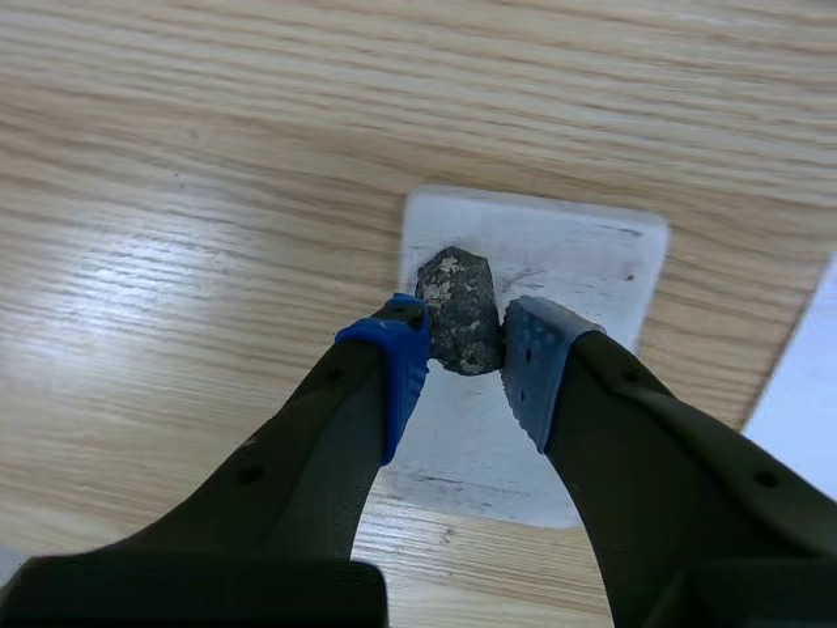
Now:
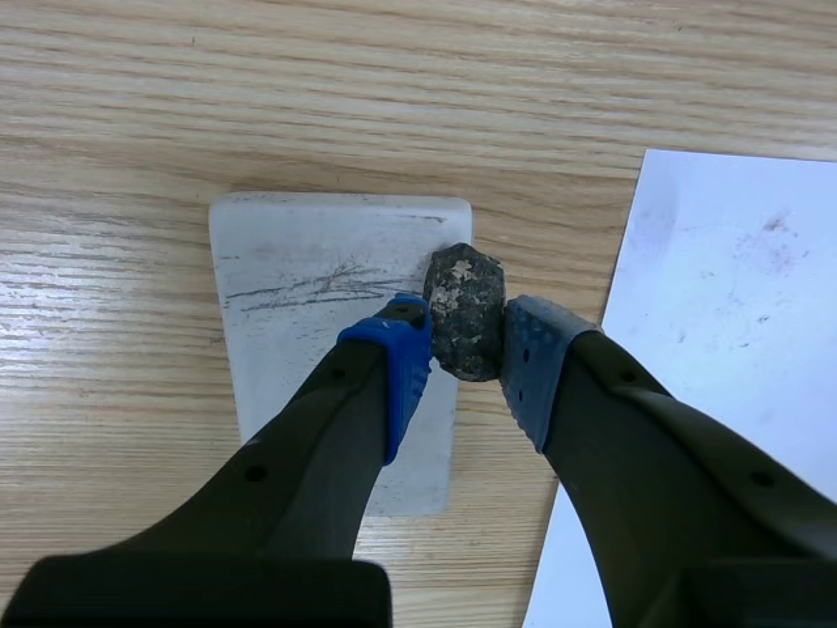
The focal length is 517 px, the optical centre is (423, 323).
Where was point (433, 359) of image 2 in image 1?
on the gripper
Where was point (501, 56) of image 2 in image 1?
[729, 70]
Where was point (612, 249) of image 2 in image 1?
[807, 282]
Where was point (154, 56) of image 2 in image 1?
[380, 50]
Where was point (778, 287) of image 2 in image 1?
out of view
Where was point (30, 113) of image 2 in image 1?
[260, 96]
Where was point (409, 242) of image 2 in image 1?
[601, 253]
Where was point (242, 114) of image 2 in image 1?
[451, 110]
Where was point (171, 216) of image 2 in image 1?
[364, 202]
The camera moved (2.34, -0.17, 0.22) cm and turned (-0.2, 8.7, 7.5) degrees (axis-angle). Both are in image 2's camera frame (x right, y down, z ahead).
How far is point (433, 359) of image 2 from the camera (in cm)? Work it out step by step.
In image 1: it moves with the camera, so can't triangulate
Depth by eye ~ 14.1 cm
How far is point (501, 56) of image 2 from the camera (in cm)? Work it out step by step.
In image 1: (729, 70)
Lens distortion: small
Corrected for the turn = (729, 70) rotated by (0.2, -8.7, -7.5) degrees = (599, 55)
Parallax in x = 599 - 501 = 98 px
Pixels from centre = 599 - 423 = 176 px
Depth = (focal length * move right - pixels from centre * move ahead) / parallax = (517 * 2.34 - 176 * 0.22) / 98 = (1209.78 - 38.72) / 98 = 1171.06 / 98 = 11.9 cm
